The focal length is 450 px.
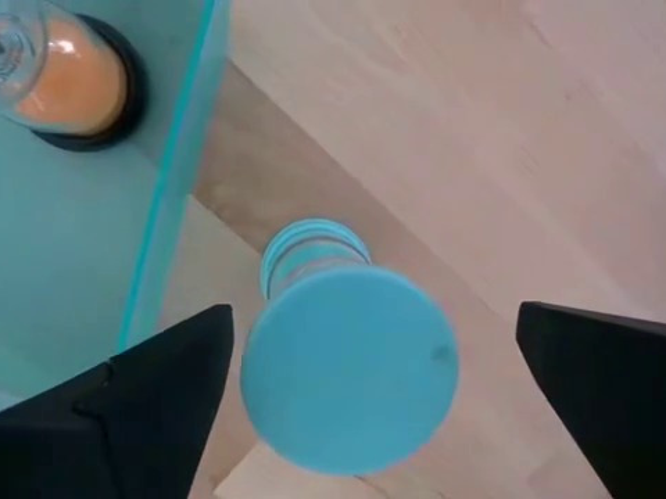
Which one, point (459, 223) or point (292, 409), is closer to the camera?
point (292, 409)

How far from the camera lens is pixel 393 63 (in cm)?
17.5

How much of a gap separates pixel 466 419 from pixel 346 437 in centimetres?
13.2

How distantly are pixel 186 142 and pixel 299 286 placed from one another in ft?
0.359

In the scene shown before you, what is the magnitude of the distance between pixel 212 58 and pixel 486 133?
11.1 centimetres

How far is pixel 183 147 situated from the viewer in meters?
0.172

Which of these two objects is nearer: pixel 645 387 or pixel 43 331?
pixel 645 387

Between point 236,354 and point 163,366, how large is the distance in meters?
0.115

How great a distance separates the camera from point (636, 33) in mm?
182

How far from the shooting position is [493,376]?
201mm

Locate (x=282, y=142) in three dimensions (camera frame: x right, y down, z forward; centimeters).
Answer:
(-2.0, -4.2, 17.5)

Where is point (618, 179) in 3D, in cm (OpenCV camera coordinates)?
(12.4, -3.0, 19.2)

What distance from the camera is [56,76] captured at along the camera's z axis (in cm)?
12.4

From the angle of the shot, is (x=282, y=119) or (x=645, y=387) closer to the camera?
(x=645, y=387)

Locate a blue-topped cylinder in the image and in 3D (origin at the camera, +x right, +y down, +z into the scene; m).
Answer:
[344, 366], at (0.002, 0.023, 0.089)

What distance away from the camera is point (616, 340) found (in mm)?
75

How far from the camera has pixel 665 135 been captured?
19.1cm

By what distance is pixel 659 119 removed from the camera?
190 mm
